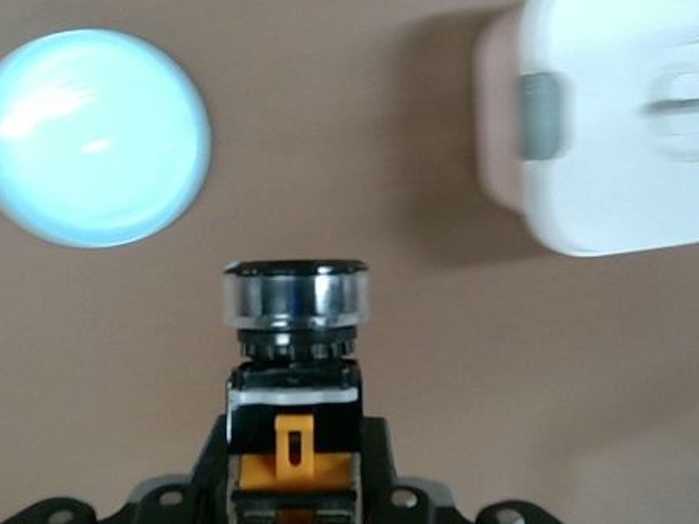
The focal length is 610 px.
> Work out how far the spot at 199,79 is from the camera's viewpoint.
54.3 cm.
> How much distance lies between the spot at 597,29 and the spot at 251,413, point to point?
44.0 cm.
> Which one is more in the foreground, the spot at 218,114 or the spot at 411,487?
The spot at 411,487.
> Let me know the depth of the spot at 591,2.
45.2 cm.
